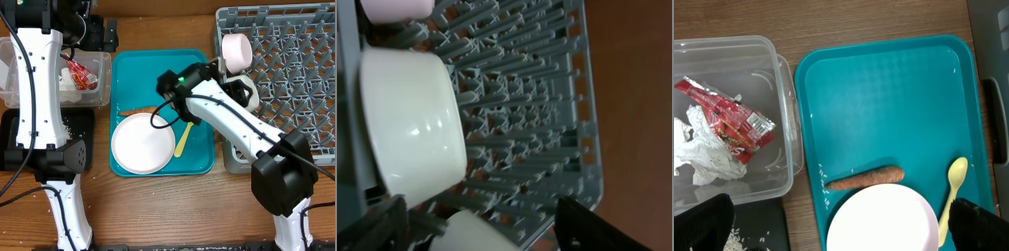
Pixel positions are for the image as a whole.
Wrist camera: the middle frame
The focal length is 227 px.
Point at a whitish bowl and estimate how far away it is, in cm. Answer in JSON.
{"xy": [409, 132], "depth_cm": 13.5}
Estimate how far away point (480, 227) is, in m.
0.246
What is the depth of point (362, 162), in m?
0.128
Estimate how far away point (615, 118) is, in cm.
60.7
